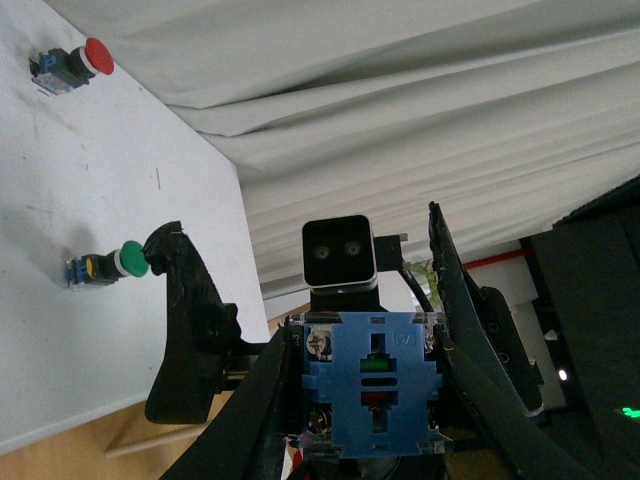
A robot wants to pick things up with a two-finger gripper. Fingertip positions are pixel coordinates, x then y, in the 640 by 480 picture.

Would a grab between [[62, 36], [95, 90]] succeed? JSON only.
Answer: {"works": true}

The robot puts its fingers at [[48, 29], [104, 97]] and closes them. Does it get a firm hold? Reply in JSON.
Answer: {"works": true}

